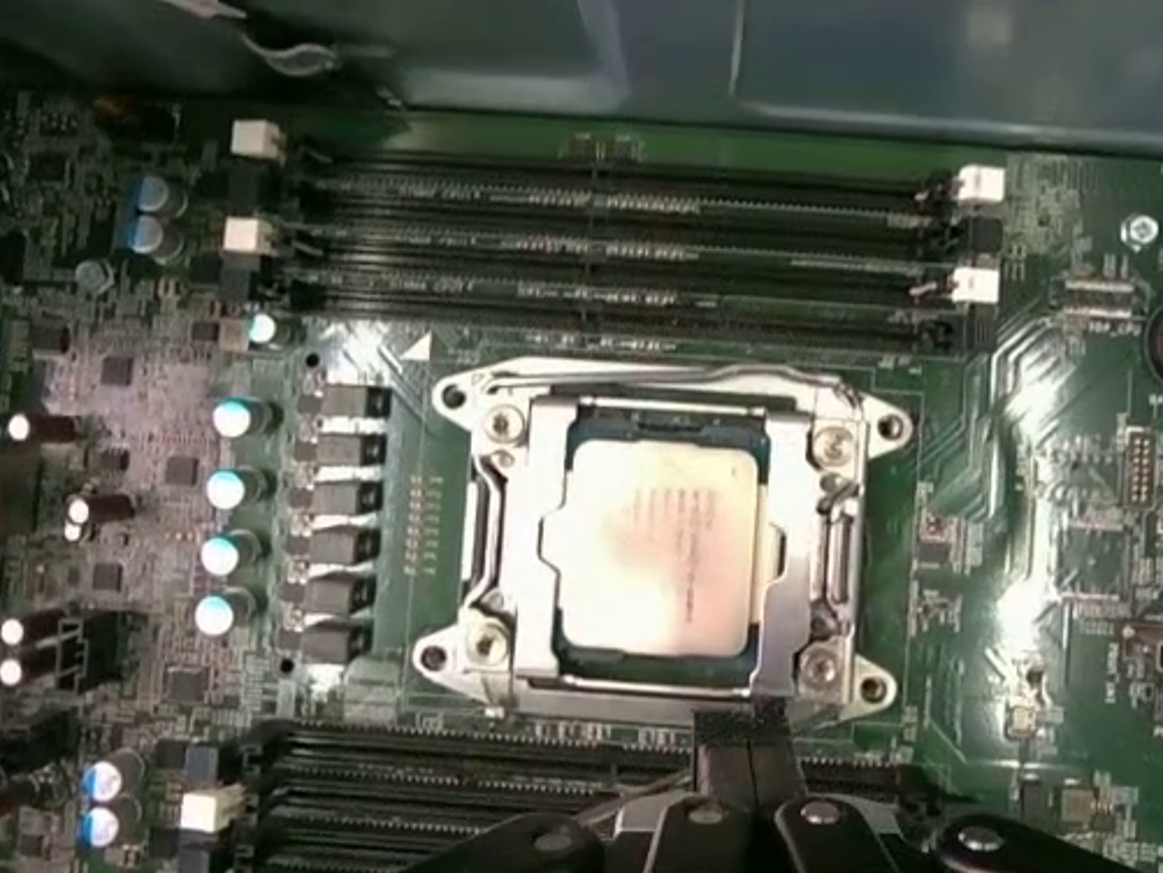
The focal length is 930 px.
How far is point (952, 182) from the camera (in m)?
0.186
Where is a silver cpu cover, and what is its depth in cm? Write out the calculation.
Pixel: (665, 516)
Endpoints: (465, 529), (859, 554)
Apparent size = √((859 - 465)² + (554 - 529)²) = 395 px
Physical size ≈ 8.2 cm
Distance = focal length · physical size / apparent size = 930 · 8.2 / 395 = 19.3 cm
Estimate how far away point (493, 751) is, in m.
0.193
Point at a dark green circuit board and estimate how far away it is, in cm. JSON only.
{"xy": [1078, 511], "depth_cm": 19.7}
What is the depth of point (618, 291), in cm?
19.9
